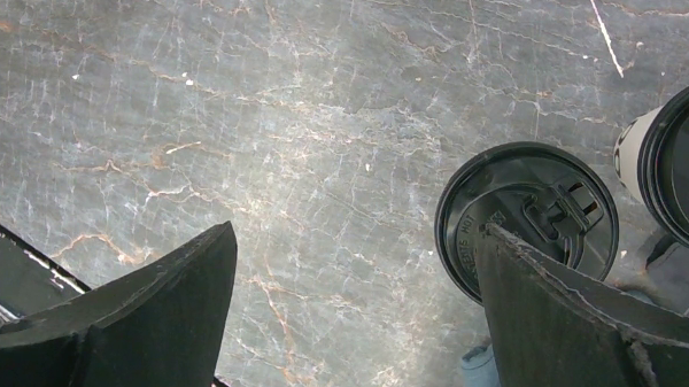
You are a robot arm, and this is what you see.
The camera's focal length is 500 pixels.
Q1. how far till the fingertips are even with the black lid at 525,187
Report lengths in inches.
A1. In the pointing direction, the distance still to close between the jaws and the black lid at 525,187 is 2.6 inches.

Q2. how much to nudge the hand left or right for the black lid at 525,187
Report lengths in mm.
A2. The side-to-side move that centers the gripper on the black lid at 525,187 is 81 millimeters to the right.

